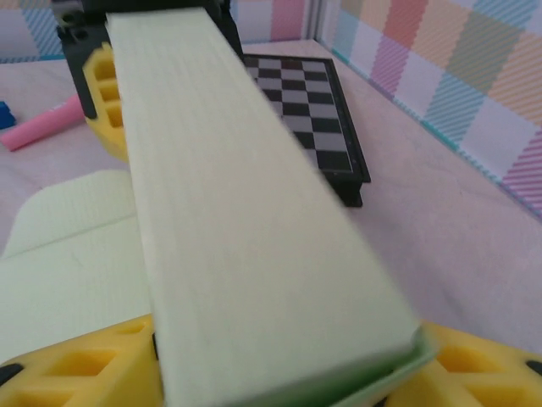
the depth at the point at (226, 216) (cm)?
Its depth is about 6.7 centimetres.

Could you estimate how far the point at (519, 359) is from the camera (cm)?
Depth: 6.3 centimetres.

Could you tell me how far apart the point at (303, 75) and the point at (226, 216) really are (cm)?
My estimate is 56.0 centimetres.

Which sits closer to the camera, the point at (75, 349) or the point at (303, 75), in this frame?
The point at (75, 349) is nearer.

